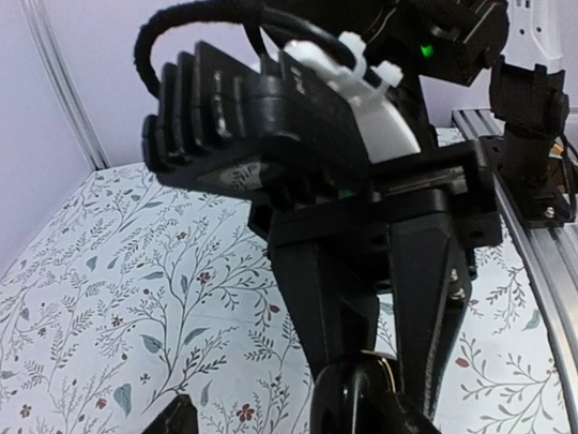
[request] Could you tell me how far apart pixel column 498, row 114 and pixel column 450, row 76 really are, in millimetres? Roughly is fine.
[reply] 214 mm
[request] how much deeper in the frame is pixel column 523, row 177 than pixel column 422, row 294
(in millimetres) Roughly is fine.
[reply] 259 mm
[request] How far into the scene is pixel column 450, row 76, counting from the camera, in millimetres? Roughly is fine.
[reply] 182 mm
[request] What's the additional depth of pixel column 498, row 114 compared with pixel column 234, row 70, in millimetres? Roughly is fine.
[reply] 274 mm
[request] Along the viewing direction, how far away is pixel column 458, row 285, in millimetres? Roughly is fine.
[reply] 133 mm
